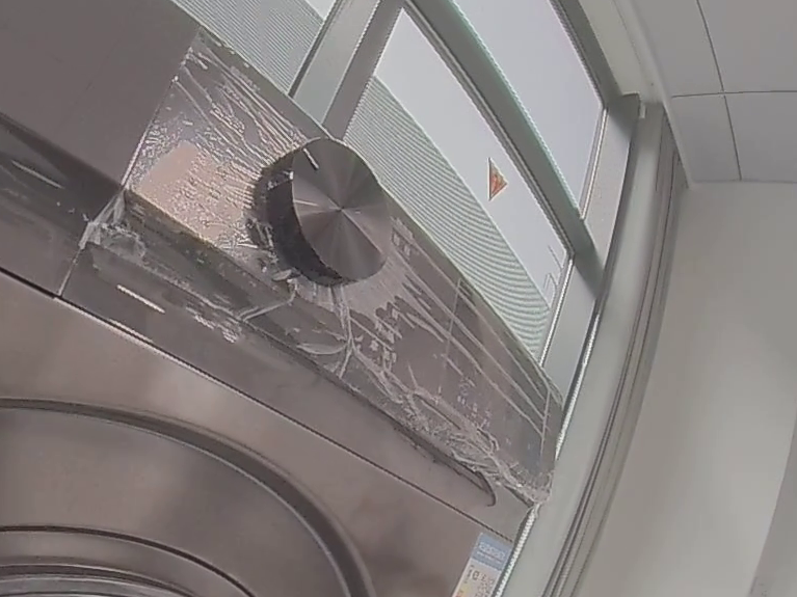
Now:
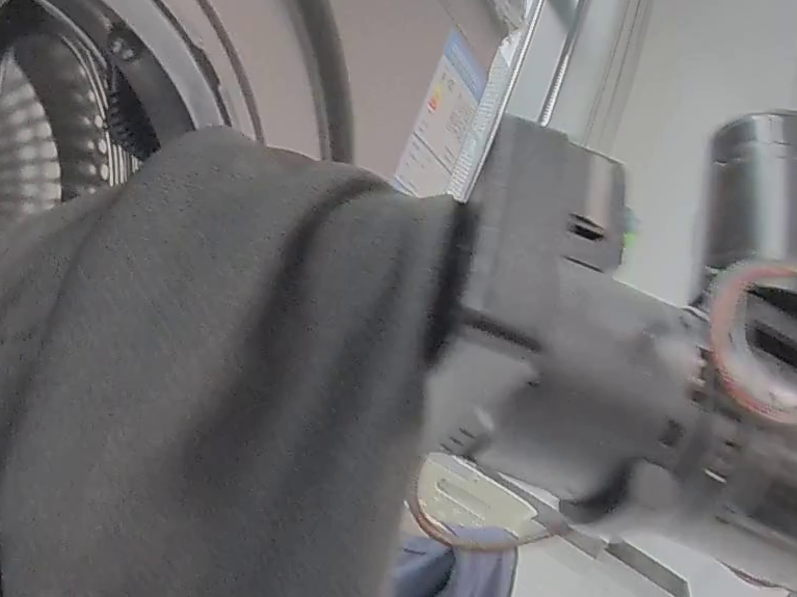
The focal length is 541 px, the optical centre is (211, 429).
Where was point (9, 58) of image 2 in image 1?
hidden
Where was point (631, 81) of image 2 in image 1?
[658, 333]
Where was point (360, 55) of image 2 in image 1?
out of view
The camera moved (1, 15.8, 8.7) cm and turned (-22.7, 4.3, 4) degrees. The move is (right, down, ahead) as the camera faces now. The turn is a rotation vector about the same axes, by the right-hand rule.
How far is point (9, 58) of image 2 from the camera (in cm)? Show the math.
Same point in image 1: hidden, so can't triangulate
Estimated depth ≈ 39.3 cm
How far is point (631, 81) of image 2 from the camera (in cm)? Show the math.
Same point in image 1: (658, 333)
Lens distortion: too large to triangulate
Estimated depth ≈ 163.3 cm
